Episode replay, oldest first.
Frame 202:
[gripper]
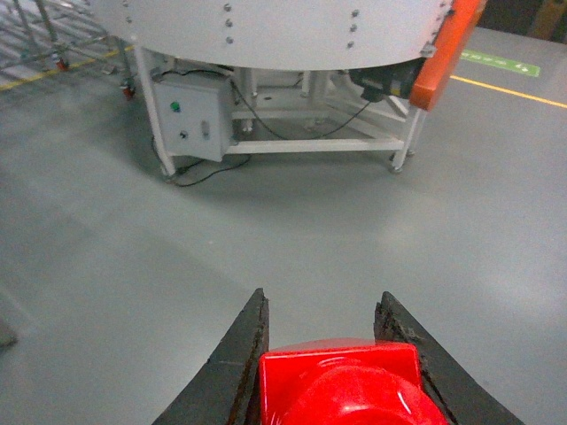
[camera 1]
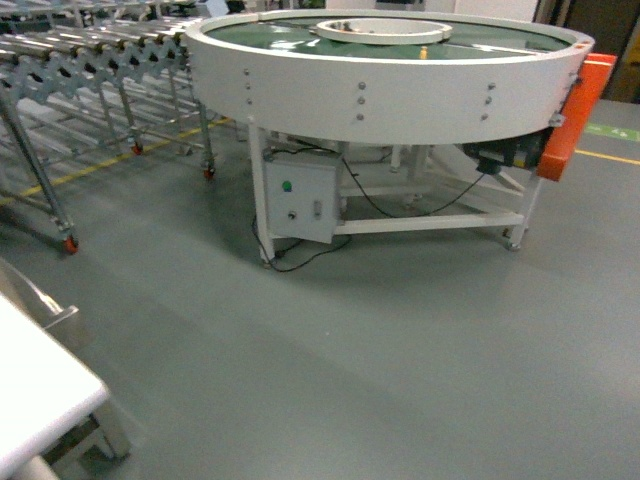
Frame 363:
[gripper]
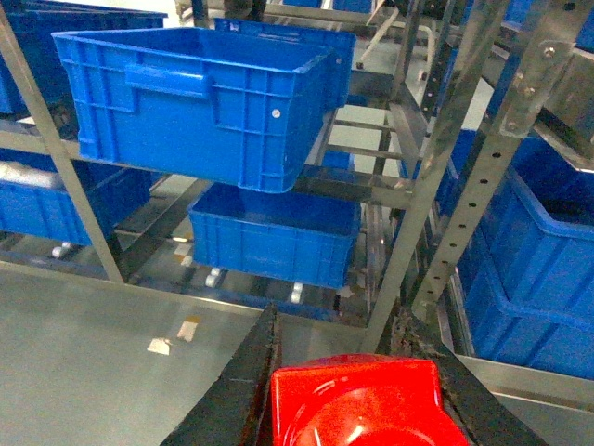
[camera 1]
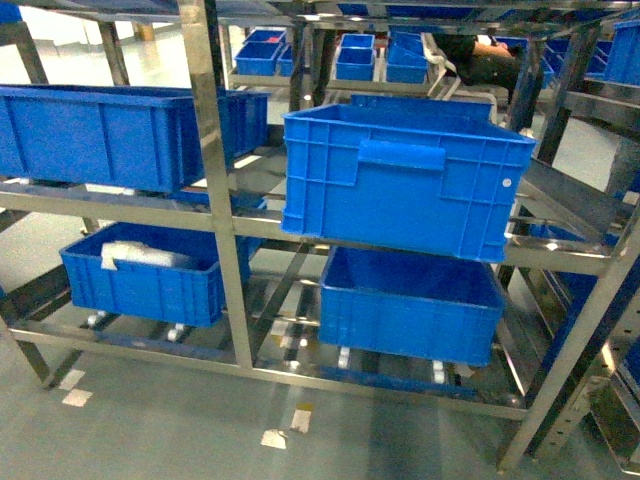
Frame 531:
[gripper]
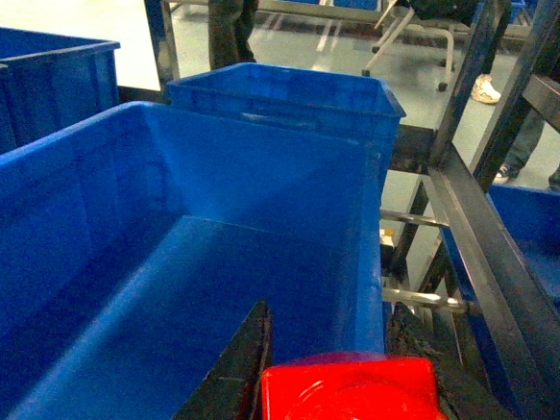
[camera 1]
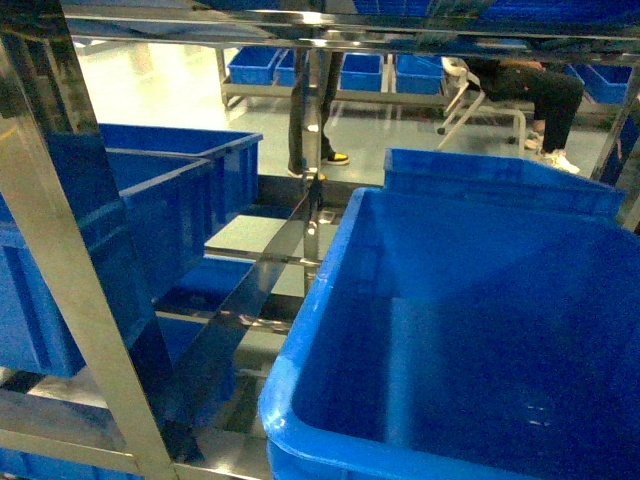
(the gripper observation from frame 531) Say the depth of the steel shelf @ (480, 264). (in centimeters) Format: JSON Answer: {"value_cm": 54.9}
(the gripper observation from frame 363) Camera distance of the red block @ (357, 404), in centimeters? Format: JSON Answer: {"value_cm": 6.3}
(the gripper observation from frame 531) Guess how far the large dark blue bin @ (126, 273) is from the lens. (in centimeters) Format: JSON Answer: {"value_cm": 46.5}
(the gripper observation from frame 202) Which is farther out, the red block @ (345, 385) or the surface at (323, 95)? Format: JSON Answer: {"value": "surface at (323, 95)"}
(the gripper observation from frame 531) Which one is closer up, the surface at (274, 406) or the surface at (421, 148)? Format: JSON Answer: {"value": "surface at (274, 406)"}
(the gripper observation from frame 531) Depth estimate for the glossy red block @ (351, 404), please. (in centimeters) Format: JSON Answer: {"value_cm": 6.2}
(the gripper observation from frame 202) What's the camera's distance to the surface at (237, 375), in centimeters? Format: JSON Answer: {"value_cm": 6.5}
